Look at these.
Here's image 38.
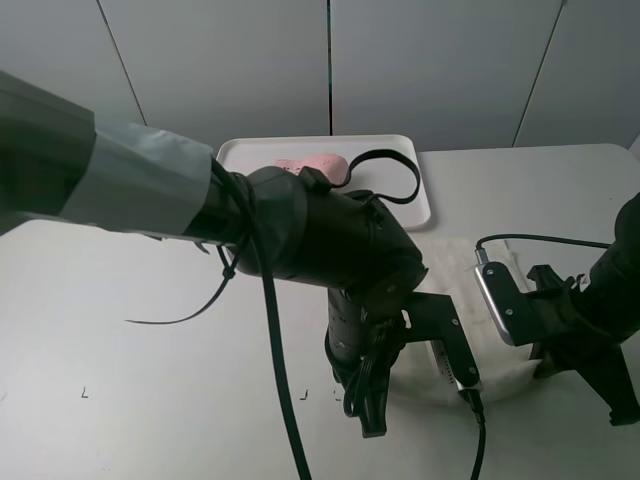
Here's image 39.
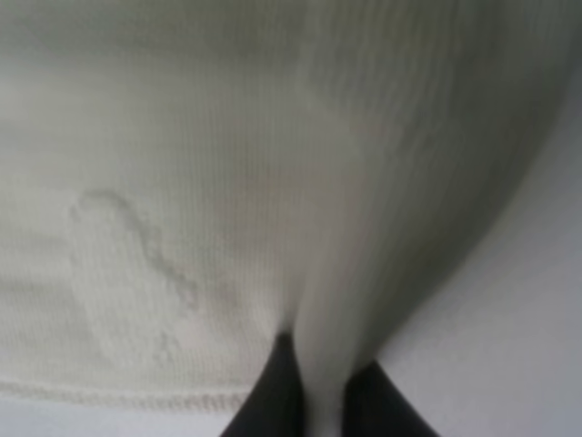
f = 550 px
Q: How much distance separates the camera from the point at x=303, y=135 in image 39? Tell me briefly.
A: Approximately 10.5 centimetres.
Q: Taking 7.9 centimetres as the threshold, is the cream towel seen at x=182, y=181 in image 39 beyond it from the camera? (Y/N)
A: Y
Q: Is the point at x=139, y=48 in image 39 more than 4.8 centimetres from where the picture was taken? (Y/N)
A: Y
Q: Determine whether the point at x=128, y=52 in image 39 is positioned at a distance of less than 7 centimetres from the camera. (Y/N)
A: N
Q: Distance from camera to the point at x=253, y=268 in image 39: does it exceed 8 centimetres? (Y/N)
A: Y
